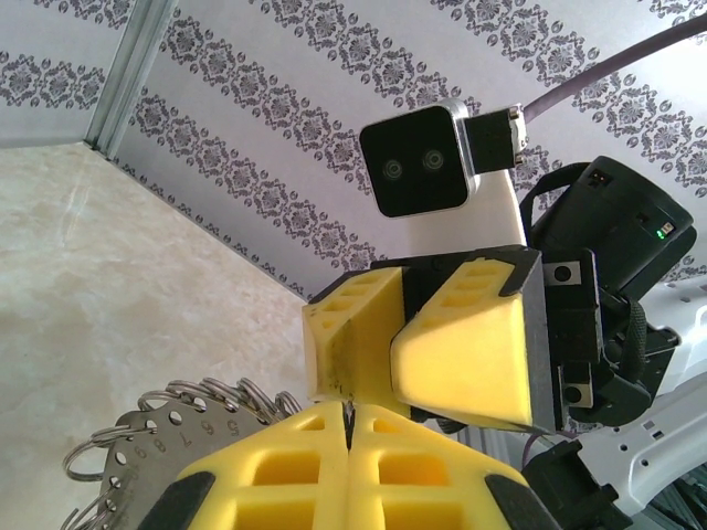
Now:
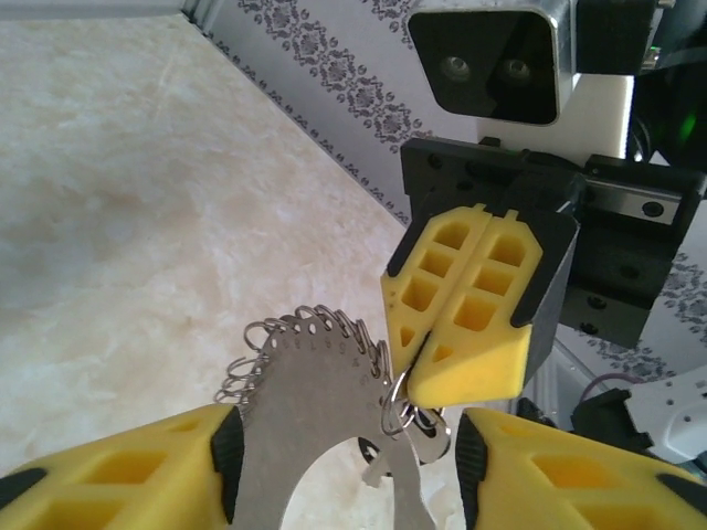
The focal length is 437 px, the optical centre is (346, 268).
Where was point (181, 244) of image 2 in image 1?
[67, 357]
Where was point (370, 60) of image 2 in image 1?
[271, 166]
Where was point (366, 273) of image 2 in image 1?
[286, 365]
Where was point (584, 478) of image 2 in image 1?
on the gripper
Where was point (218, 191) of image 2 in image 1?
[114, 300]
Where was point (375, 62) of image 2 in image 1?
[275, 167]
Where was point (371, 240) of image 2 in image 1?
[290, 331]
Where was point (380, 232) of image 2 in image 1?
[299, 323]
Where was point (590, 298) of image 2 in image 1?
moved
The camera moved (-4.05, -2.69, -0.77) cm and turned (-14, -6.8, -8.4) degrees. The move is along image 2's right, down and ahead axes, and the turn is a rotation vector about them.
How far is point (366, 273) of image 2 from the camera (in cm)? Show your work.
Match in image 1: (286, 365)
Lens distortion: small
Corrected for the turn = (286, 365) rotated by (14, 6.8, 8.4) degrees = (334, 251)
Disparity in x = 334 - 366 = -32 px
Pixels from centre = 334 - 346 = -12 px
Depth = (focal length * move right - pixels from centre * move ahead) / disparity = (437 * (-4.05) - (-12) * (-0.77)) / (-32) = (-1769.85 - 9.24) / (-32) = -1779.09 / (-32) = 55.6 cm
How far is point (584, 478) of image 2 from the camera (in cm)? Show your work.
Match in image 1: it moves with the camera, so can't triangulate
Estimated depth ~ 7.1 cm
